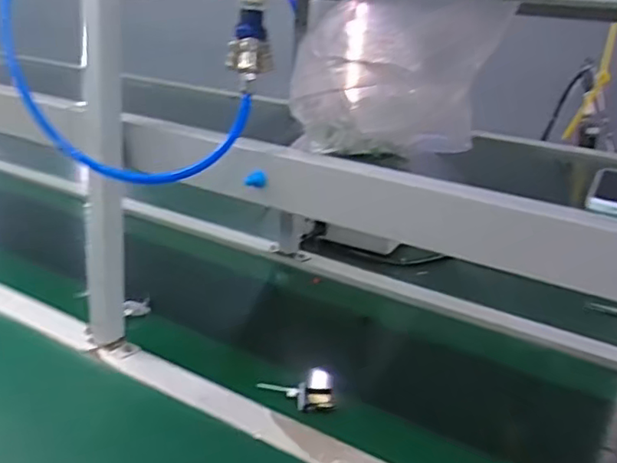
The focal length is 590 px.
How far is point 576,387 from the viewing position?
1.018m

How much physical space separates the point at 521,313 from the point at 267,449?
0.579 m

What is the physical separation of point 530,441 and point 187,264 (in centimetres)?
75.3

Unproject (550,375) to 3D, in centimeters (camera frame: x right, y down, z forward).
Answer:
(42.8, 25.4, 104.3)

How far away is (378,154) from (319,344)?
22.91 inches

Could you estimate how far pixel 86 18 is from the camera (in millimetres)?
669

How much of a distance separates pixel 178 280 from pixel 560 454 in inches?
31.81

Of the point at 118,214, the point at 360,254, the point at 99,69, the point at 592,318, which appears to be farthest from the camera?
the point at 360,254

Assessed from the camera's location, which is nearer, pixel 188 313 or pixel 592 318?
pixel 592 318

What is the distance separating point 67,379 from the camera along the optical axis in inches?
29.90

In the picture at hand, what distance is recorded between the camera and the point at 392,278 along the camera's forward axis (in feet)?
3.877

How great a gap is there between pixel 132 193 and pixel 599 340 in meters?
0.875

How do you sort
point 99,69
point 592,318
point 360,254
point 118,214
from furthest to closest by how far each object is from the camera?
1. point 360,254
2. point 592,318
3. point 118,214
4. point 99,69

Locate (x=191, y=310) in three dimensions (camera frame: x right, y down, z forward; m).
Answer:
(-0.240, 0.162, 1.227)

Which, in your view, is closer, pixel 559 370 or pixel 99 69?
pixel 99 69

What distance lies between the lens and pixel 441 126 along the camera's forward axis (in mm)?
647

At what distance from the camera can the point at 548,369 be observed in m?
1.039

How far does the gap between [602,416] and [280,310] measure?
617 mm

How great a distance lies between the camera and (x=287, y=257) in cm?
118.4

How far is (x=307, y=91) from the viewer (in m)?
0.755

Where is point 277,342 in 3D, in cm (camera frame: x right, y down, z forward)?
(-6.3, 22.7, 121.6)

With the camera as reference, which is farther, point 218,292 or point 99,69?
point 218,292

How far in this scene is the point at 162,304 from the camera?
1.212 meters
